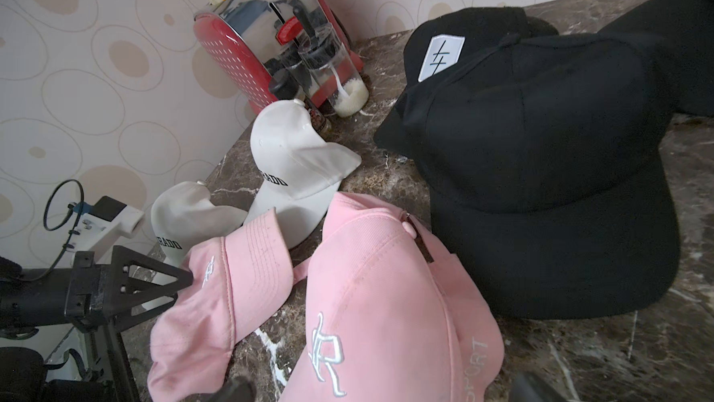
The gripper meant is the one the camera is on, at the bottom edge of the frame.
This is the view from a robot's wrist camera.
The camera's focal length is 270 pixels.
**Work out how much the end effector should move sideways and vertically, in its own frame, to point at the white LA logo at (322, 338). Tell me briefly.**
You'd move 0.041 m left and 0.047 m down.

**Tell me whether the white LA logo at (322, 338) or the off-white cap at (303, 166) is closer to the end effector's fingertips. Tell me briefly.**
It's the white LA logo.

